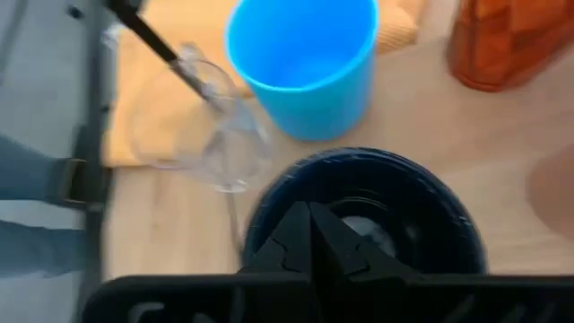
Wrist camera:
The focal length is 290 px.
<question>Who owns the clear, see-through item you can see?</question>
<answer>I can't tell who owns it from a photo.</answer>
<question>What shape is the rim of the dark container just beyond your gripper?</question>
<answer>Its rim is round.</answer>
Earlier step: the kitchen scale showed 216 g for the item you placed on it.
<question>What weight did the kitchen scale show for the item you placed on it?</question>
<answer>The scale showed 216 g.</answer>
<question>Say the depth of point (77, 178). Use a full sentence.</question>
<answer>Relative to the camera, point (77, 178) sits at a depth of 11.4 in.</answer>
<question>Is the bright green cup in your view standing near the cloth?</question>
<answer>The cup near the cloth is bright blue, not green.</answer>
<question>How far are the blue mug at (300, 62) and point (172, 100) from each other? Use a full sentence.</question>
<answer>The straight-line distance between the blue mug at (300, 62) and point (172, 100) is 6.2 in.</answer>
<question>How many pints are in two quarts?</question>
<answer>There are four pints in two quarts.</answer>
